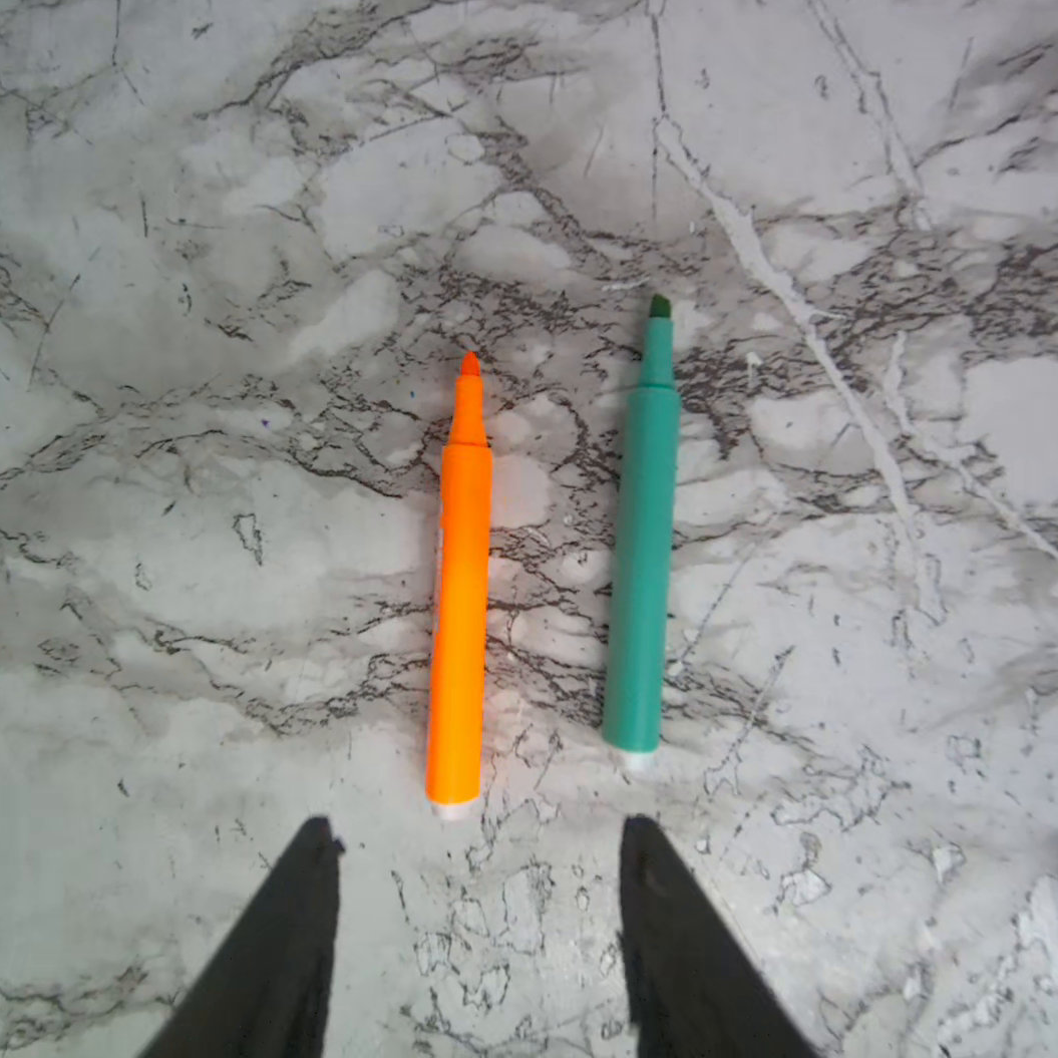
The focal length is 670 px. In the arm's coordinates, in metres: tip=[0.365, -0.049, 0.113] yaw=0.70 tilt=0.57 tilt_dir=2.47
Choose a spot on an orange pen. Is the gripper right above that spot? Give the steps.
Orange pen: at (458, 667)
Going straight down, the gripper lands at: (515, 684)
Error right in the image ≈ -0.015 m
Error up in the image ≈ 0.006 m
Image right, in the arm's axes = (cos(yaw), sin(yaw)) = (cos(0.70), sin(0.70)) = (0.765, 0.644)
Image up, in the arm's axes = (-sin(yaw), cos(yaw)) = (-0.644, 0.765)
Move = error right × image right + error up × image up = -0.015 × (0.765, 0.644) + 0.006 × (-0.644, 0.765) = (-0.015, -0.005) m
Goal = tip + move = (0.365, -0.049) + (-0.015, -0.005) = (0.350, -0.054) m
Distance to move = √((-0.015)² + (-0.005)²) = 0.016 m
Lined up (within 0.02 m)? 0.016 < 0.02, so yes
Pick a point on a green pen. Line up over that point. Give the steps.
Green pen: at (645, 520)
Going straight down, the gripper lands at: (515, 684)
Error right in the image ≈ 0.037 m
Error up in the image ≈ 0.044 m
Image right, in the arm's axes = (cos(yaw), sin(yaw)) = (cos(0.70), sin(0.70)) = (0.765, 0.644)
Image up, in the arm's axes = (-sin(yaw), cos(yaw)) = (-0.644, 0.765)
Move = error right × image right + error up × image up = 0.037 × (0.765, 0.644) + 0.044 × (-0.644, 0.765) = (0.000, 0.057) m
Goal = tip + move = (0.365, -0.049) + (0.000, 0.057) = (0.365, 0.008) m
Distance to move = √(0.000² + 0.057²) = 0.057 m
Lined up before the move (within 0.02 m)? 0.057 ≥ 0.02, so no
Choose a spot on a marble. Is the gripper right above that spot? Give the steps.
Marble: at (150, 144)
Going straight down, the gripper lands at: (515, 684)
Error right in the image ≈ -0.118 m
Error up in the image ≈ 0.161 m
Image right, in the arm's axes = (cos(yaw), sin(yaw)) = (cos(0.70), sin(0.70)) = (0.765, 0.644)
Image up, in the arm's axes = (-sin(yaw), cos(yaw)) = (-0.644, 0.765)
Move = error right × image right + error up × image up = -0.118 × (0.765, 0.644) + 0.161 × (-0.644, 0.765) = (-0.194, 0.047) m
Goal = tip + move = (0.365, -0.049) + (-0.194, 0.047) = (0.171, -0.002) m
Distance to move = √((-0.194)² + 0.047²) = 0.200 m
Lined up (within 0.02 m)? 0.200 ≥ 0.02, so no
